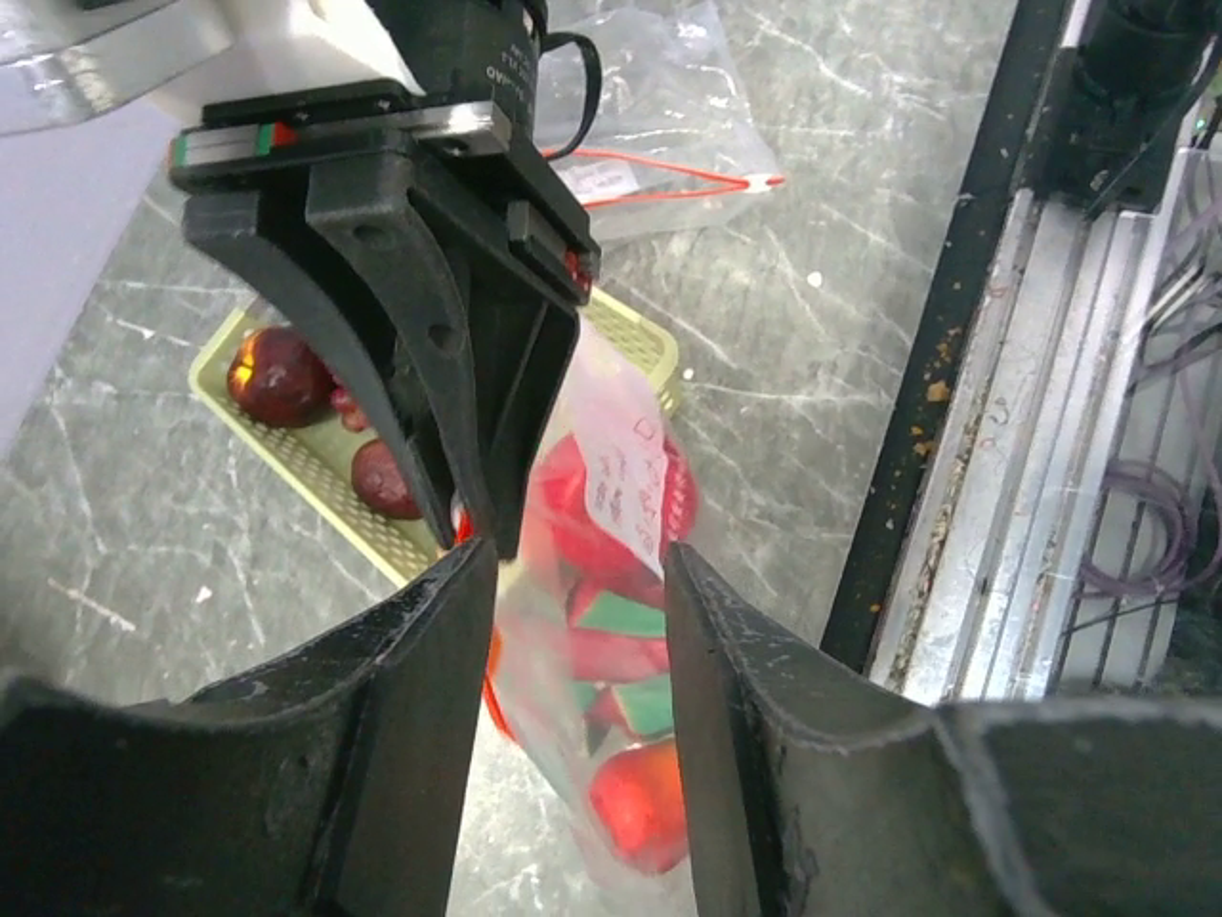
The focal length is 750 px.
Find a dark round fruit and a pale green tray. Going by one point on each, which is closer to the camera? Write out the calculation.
Dark round fruit: pixel (281, 383), depth ≈ 50.2 cm
Pale green tray: pixel (312, 447), depth ≈ 55.8 cm
Comparison: 50.2 < 55.8
Closer: dark round fruit
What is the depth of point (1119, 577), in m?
0.767
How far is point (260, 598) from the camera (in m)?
0.549
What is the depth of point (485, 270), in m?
0.193
